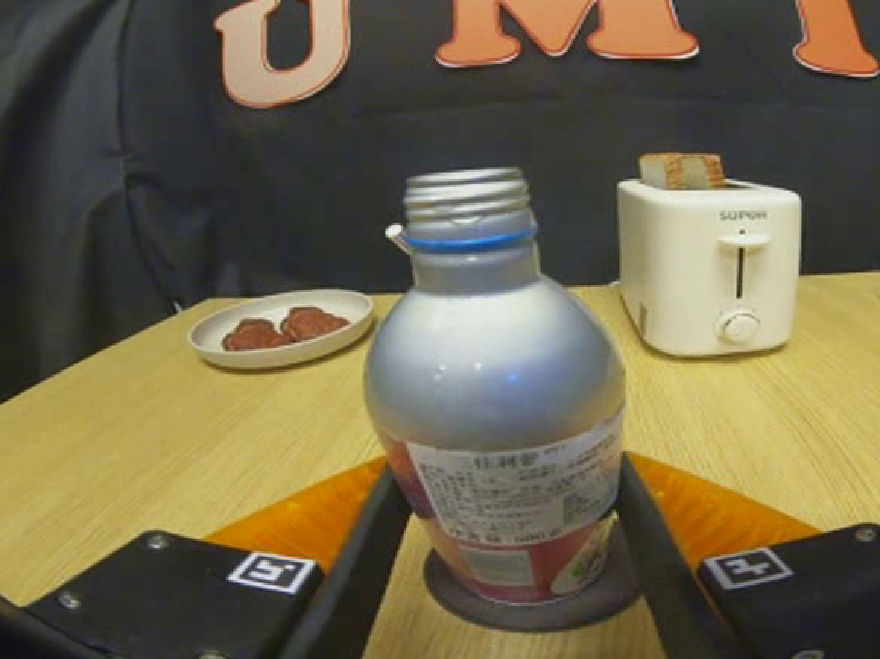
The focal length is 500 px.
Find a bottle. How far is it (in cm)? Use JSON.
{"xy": [493, 381], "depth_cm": 10.2}
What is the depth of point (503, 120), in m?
0.723
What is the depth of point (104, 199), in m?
0.812
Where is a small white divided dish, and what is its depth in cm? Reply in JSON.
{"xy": [338, 301], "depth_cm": 61.1}
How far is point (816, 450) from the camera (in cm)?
24.4
